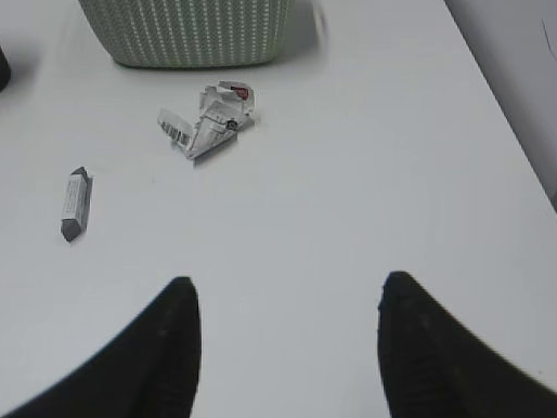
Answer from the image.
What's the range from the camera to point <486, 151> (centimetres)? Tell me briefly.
Point <486, 151> appears at a camera distance of 44.6 cm.
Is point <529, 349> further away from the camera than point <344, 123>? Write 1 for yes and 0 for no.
0
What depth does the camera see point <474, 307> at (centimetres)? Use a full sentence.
From where the picture was taken, point <474, 307> is about 35.7 cm away.
